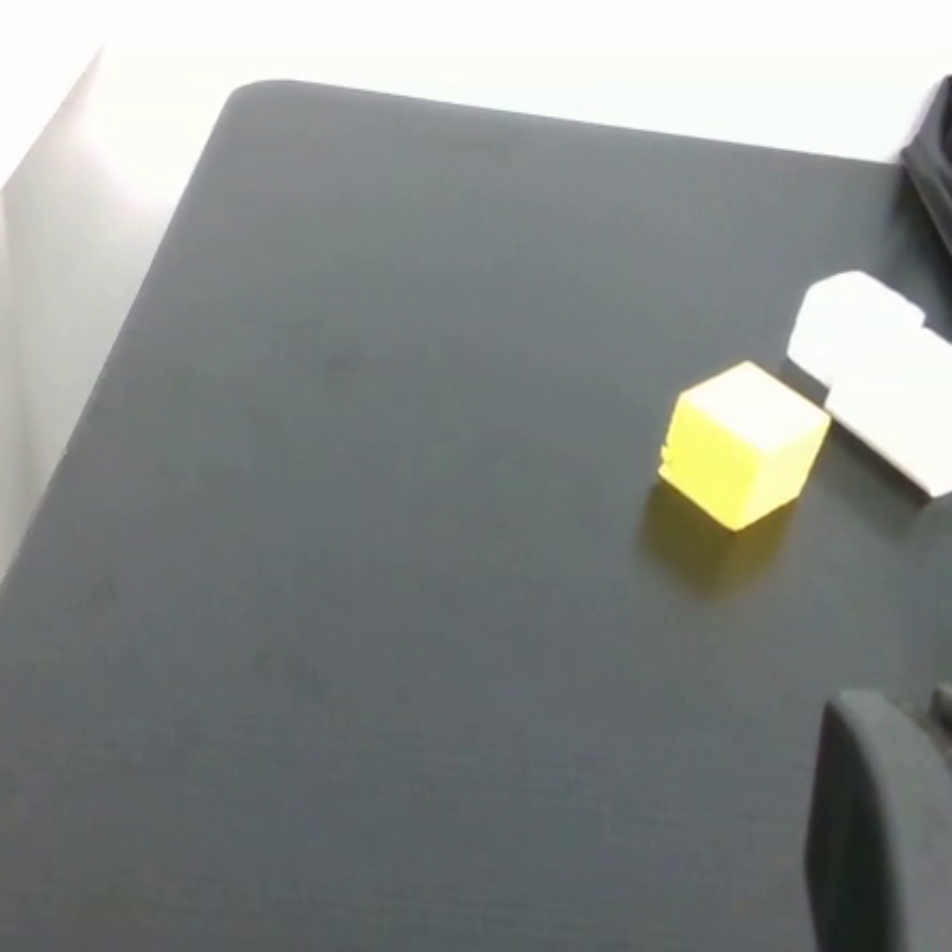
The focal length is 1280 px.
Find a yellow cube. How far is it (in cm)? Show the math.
Position in the image: (738, 444)
Edge pixels: (676, 403), (801, 487)
Apparent size = sqrt((801 - 676)^2 + (487 - 403)^2) = 151 px
Actual size ≈ 5.3 cm
Depth = focal length * actual size / apparent size = 1280 * 5.3 / 151 = 44.9 cm
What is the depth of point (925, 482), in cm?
45.5
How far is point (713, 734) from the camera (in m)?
0.360
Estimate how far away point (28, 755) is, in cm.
32.9
